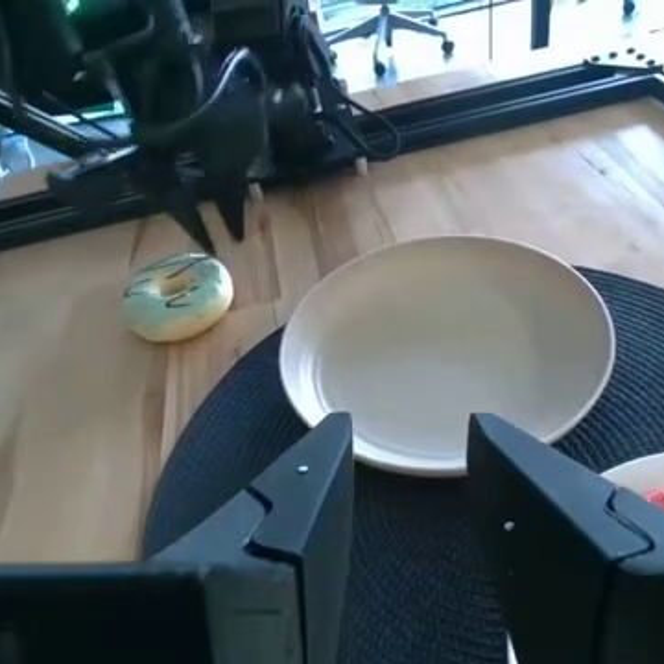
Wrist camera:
Input: 50 centimetres forward along the gripper axis — would that still leave it short of the white plate @ 452,329?
Output: no
Input: Which side would I find the yellow donut on relative to my fingers, left or right?
Output: left
Input: How far away does the yellow donut sit from the point where this was shot? Roughly is fine. Don't use digits.
Output: forty-four centimetres
Input: am I lined up on the white plate @ 452,329 to within 4 centimetres
Output: no
